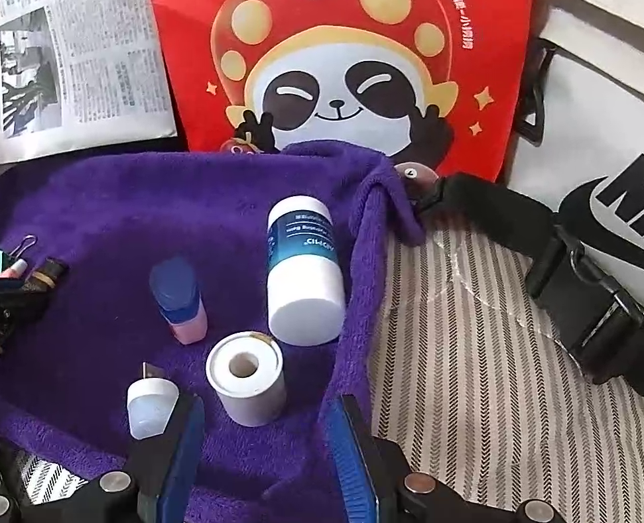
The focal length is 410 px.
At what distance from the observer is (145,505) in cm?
6.4

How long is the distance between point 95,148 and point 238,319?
0.19 metres

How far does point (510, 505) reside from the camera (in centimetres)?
13.4

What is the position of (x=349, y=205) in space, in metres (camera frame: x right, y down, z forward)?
(0.016, -0.033, 0.240)

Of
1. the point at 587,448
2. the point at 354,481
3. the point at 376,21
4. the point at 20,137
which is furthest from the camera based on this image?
the point at 20,137

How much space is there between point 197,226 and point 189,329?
0.315 ft

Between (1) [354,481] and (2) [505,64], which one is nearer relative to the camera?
(1) [354,481]

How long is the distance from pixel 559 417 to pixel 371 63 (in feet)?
0.69

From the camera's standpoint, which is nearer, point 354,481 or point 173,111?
point 354,481

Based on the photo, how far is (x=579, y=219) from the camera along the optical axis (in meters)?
0.21

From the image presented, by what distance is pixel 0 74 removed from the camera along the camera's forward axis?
23.0cm

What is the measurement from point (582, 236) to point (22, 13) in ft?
1.38

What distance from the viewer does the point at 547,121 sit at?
0.21 m

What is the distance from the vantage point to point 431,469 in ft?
0.49

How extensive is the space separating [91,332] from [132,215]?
103 mm

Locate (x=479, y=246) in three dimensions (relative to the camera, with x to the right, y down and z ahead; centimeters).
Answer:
(10.0, -1.1, 24.5)

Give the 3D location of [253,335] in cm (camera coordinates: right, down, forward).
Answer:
(-2.7, 3.0, 15.9)

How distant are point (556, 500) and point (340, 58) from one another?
0.25m

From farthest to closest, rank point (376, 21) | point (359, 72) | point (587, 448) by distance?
point (359, 72) → point (376, 21) → point (587, 448)

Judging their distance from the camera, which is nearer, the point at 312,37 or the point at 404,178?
the point at 312,37

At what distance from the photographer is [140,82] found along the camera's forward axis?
247mm

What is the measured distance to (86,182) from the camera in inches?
10.92

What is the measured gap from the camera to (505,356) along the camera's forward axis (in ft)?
0.62
